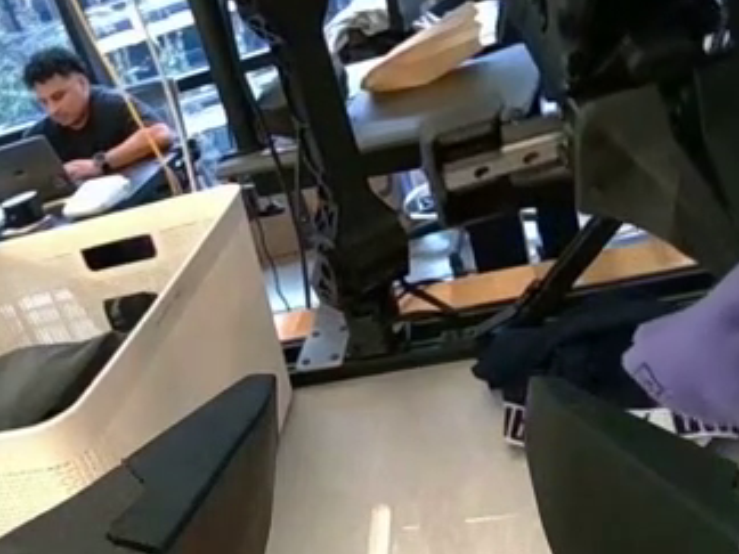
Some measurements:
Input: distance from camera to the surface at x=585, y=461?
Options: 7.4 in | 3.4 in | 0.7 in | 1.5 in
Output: 3.4 in
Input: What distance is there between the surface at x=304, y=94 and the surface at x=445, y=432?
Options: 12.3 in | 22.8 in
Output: 12.3 in
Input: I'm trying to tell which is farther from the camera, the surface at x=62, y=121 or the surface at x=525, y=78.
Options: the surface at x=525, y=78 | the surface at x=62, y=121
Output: the surface at x=62, y=121
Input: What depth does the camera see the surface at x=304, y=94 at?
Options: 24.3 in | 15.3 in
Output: 24.3 in
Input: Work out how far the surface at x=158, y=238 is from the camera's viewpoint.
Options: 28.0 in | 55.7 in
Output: 28.0 in
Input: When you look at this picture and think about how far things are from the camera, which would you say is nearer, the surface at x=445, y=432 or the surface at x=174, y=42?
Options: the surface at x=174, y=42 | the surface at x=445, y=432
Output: the surface at x=445, y=432
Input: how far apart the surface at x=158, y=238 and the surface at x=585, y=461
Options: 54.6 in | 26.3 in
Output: 26.3 in
